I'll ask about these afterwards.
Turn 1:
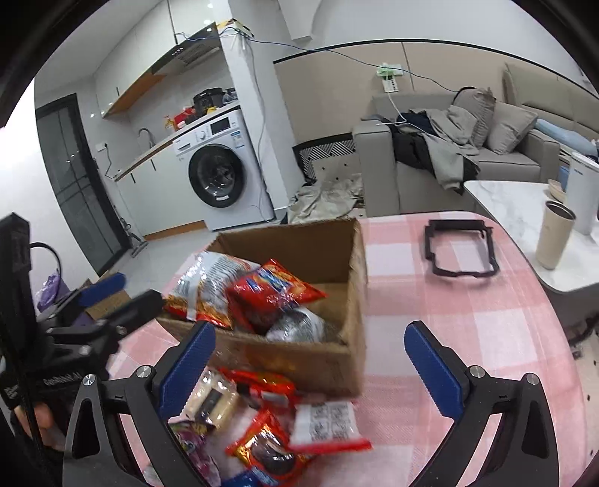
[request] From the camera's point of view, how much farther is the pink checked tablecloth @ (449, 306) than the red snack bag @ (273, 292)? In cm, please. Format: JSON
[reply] {"answer_cm": 4.2}
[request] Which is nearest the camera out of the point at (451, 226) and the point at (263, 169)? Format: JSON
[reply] {"answer": "point at (451, 226)"}
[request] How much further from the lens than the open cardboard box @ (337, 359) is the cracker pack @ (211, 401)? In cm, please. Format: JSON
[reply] {"answer_cm": 6.6}
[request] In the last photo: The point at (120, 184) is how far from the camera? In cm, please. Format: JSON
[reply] {"answer_cm": 193.7}
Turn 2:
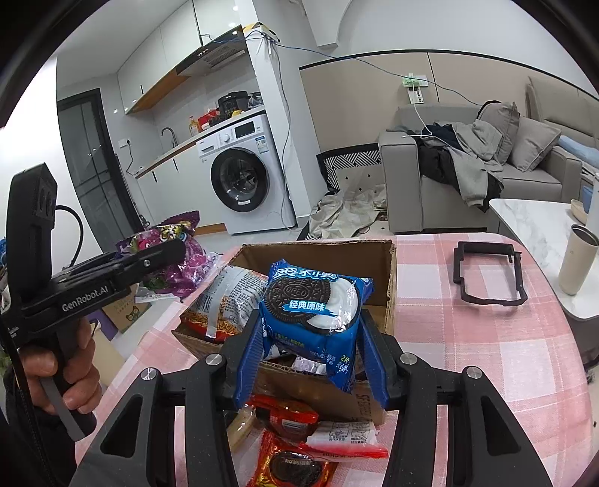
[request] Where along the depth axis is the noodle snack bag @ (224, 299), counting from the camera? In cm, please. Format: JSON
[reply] {"answer_cm": 20.9}
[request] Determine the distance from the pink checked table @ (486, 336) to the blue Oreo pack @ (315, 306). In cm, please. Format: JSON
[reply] {"answer_cm": 26.2}
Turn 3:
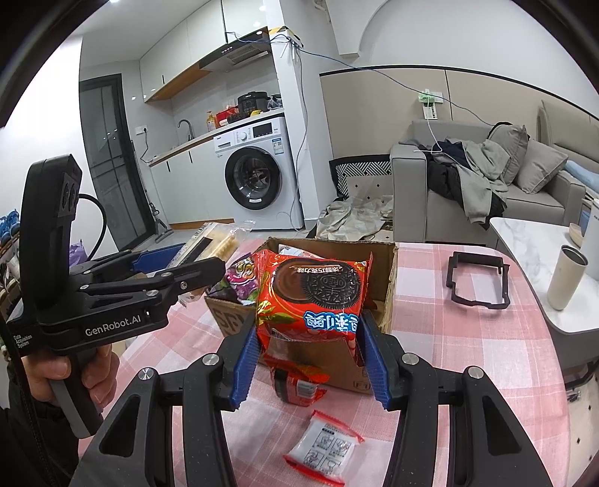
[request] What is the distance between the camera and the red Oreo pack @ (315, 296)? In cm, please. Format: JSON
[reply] {"answer_cm": 10.9}
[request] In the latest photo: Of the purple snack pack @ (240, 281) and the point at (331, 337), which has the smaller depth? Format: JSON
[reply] {"answer": "point at (331, 337)"}
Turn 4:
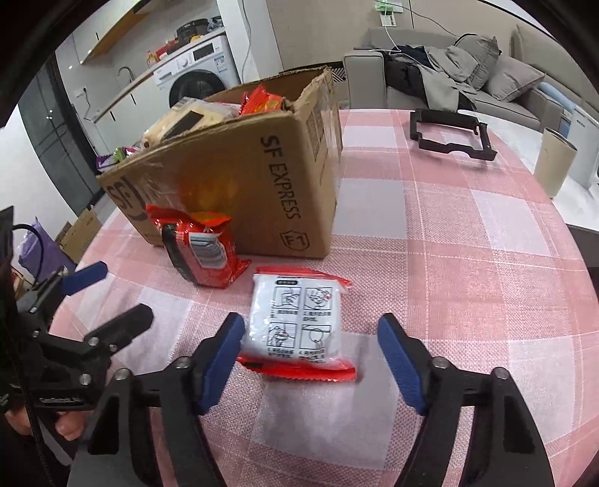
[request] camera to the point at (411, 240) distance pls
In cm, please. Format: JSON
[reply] {"answer_cm": 17.0}
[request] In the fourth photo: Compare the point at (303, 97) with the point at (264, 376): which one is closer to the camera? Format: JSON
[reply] {"answer": "point at (303, 97)"}
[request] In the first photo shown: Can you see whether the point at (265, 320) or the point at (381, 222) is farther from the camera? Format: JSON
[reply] {"answer": "point at (381, 222)"}
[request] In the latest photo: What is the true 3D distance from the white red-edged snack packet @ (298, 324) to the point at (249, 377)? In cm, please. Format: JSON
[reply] {"answer_cm": 5.2}
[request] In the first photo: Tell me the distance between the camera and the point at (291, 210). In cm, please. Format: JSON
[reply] {"answer_cm": 181.3}
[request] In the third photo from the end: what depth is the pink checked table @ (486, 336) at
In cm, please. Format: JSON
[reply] {"answer_cm": 21.7}
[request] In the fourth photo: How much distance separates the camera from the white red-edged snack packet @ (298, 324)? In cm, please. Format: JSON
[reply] {"answer_cm": 11.8}
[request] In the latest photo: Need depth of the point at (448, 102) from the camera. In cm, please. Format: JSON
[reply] {"answer_cm": 79.3}
